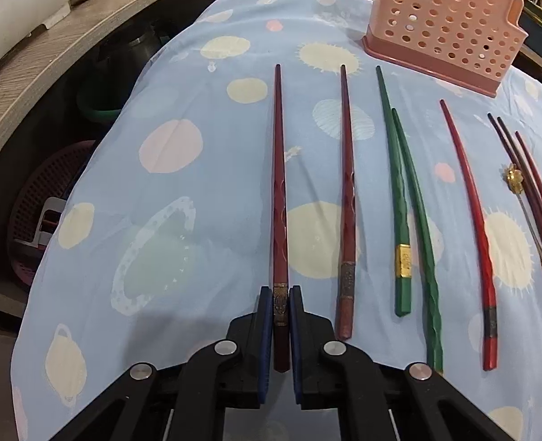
As seen in the photo, which lies farther from the camera: the spot at (227, 183) or the spot at (465, 86)?
Answer: spot at (465, 86)
Estimate the true distance between the blue spotted tablecloth located at (189, 209) and the dark red chopstick located at (278, 181). Answer in cm. Leave out the unit.
Answer: 5.4
Given the spot at (421, 27) and the spot at (147, 202), return the one closer to the camera.
Answer: spot at (147, 202)
depth of the blue spotted tablecloth located at (189, 209)
Answer in cm. Leave out the unit.
Answer: 15.5
Give me the depth of the dark red chopstick located at (278, 181). Answer in cm. Leave out the unit.
Answer: 16.2
What's the distance to the spot at (280, 262) from the camera position? Answer in cm. Leave out the unit.
Answer: 13.8
What is the depth value of the spot at (479, 373)? Answer in cm. Leave out the unit.
Answer: 10.9
